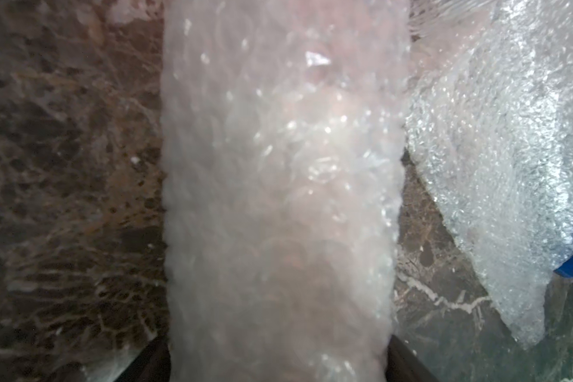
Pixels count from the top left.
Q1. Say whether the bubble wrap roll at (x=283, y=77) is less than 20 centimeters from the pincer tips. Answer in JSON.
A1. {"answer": true}

